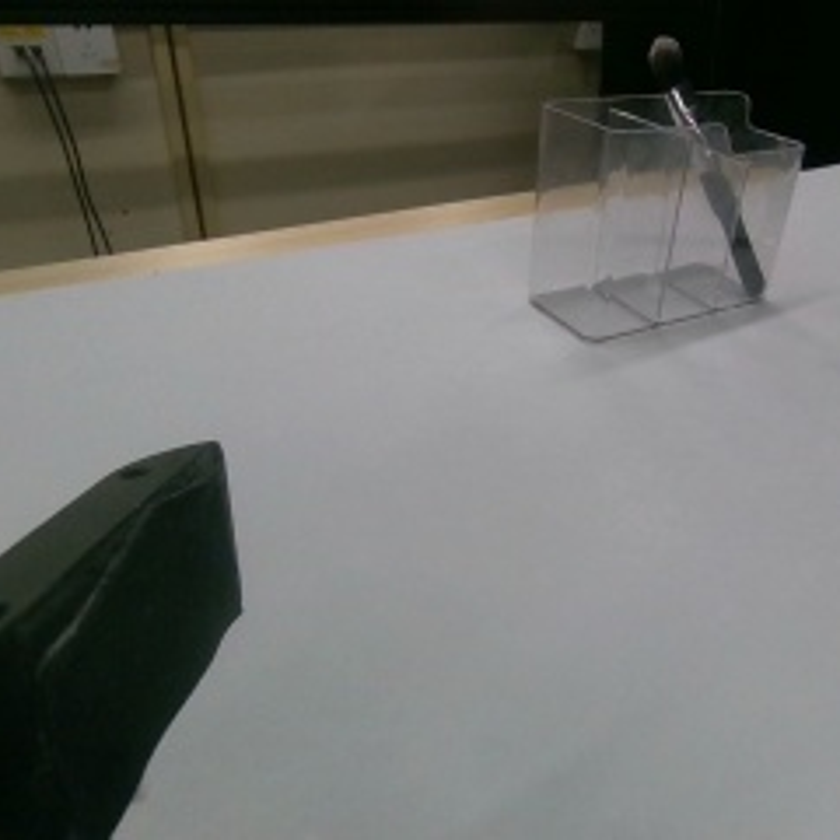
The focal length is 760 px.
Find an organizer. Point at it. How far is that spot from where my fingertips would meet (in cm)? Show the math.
Where the fingertips would meet: at (580, 470), depth ≈ 11.4 cm
Organizer: at (659, 194), depth ≈ 34.2 cm
Forward = object depth - fingertip depth = 34.2 - 11.4 = 22.8 cm
Right of the fingertips ≈ 5.5 cm
Down from the fingertips ≈ -10.9 cm
Total distance = sqrt(forward^2 + right^2 + down^2) = sqrt(22.8^2 + 5.5^2 + (-10.9)^2) = 25.9 cm
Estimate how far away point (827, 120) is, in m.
1.205
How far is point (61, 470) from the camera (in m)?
0.265
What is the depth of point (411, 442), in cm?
29.2
